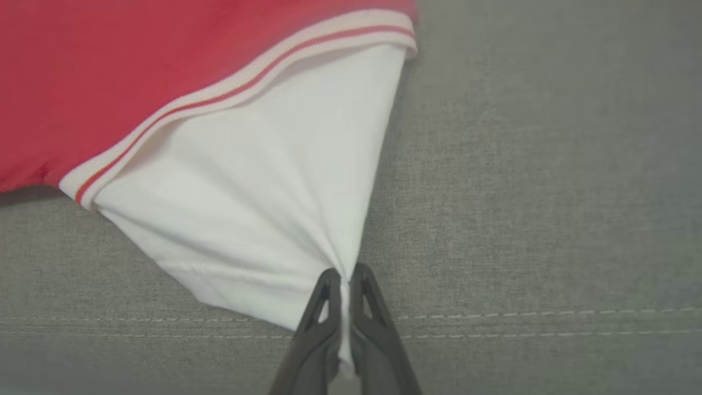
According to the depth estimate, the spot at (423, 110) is 6 in from the camera.
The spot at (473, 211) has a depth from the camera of 5 in.
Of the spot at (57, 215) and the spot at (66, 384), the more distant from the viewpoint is the spot at (57, 215).
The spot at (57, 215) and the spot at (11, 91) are 3 in apart.
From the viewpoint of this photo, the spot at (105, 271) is 6 in away.
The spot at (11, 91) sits 7 in from the camera.
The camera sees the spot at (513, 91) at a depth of 6 in.
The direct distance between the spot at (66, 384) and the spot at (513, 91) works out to 9 in.
